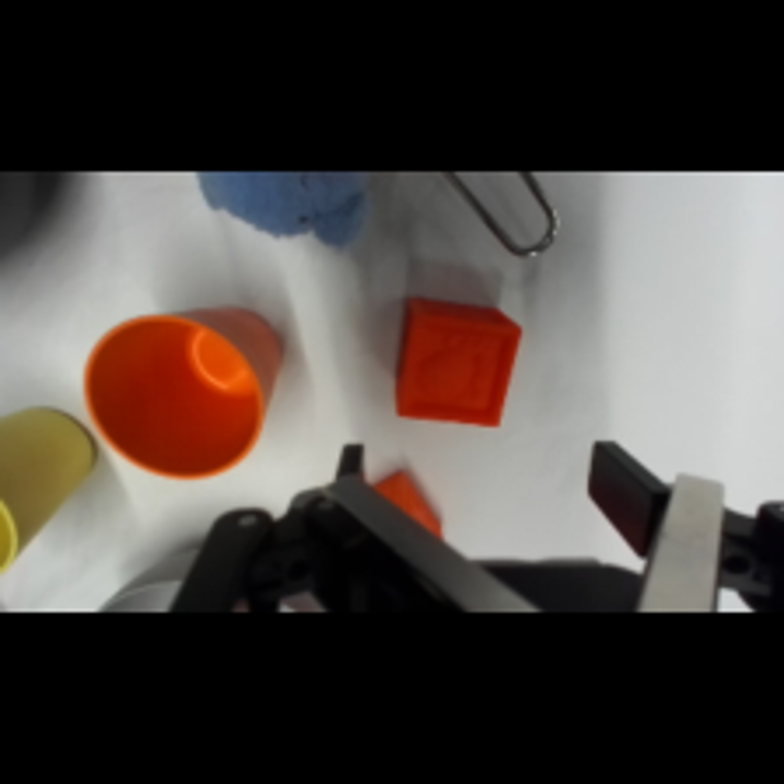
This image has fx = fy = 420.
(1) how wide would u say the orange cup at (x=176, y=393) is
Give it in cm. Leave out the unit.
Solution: 8.6
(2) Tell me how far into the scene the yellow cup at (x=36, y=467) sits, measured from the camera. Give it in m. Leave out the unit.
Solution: 0.230
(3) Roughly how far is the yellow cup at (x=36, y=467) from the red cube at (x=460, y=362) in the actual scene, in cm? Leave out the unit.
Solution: 23.5
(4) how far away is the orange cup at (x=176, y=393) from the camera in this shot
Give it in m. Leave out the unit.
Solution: 0.237
